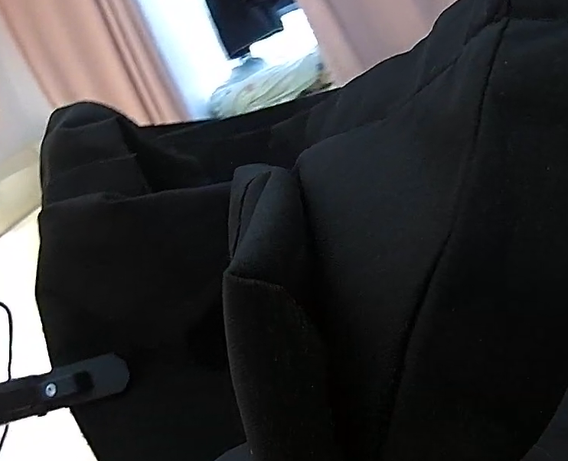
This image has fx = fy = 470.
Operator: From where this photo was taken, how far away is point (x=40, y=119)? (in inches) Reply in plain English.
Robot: Relative to the camera, point (x=40, y=119) sits at a depth of 87.2 inches.
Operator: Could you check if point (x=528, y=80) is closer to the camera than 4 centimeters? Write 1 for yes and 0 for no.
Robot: 0
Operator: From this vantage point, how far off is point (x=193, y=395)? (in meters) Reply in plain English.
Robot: In camera coordinates, point (x=193, y=395) has a depth of 0.192 meters.
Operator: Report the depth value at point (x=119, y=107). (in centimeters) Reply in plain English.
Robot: The range from the camera to point (x=119, y=107) is 204.6 centimeters.
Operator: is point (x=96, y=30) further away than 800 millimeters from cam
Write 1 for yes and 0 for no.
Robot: 1
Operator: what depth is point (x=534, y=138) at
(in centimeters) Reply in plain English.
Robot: From the viewpoint of this photo, point (x=534, y=138) is 6.0 centimeters away.
